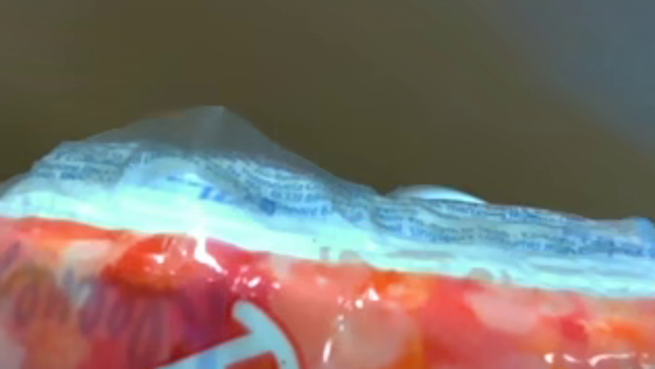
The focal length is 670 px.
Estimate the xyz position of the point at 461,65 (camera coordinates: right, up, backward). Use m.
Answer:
(0.035, 0.031, -0.179)

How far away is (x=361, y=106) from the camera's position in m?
0.190

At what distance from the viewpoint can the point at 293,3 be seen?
0.183 metres

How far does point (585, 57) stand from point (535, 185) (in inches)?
1.44

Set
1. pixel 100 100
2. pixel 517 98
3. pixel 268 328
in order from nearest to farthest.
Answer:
pixel 268 328, pixel 517 98, pixel 100 100

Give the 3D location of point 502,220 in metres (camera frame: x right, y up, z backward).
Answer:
(0.018, -0.004, -0.068)

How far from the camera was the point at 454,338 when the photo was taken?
0.053 metres

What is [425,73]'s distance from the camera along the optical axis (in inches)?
7.16

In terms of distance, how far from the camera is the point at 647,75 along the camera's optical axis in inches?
6.61

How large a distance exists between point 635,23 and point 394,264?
13.5 centimetres

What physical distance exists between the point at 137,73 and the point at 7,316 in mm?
158

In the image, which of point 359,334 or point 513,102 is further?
point 513,102

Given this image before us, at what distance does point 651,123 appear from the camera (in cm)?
17.2

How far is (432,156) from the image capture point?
19.1 cm

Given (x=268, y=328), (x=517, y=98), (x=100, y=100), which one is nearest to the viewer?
(x=268, y=328)

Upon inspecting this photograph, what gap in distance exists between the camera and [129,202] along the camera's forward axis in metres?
0.058

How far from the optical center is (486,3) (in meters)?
0.171

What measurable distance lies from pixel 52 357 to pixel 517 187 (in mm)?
154

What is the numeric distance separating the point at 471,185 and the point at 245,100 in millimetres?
69

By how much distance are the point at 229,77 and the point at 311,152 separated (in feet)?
0.106

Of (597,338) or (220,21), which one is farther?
(220,21)

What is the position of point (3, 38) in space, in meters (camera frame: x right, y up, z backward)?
(-0.101, 0.045, -0.209)

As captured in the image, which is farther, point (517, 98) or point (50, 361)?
point (517, 98)
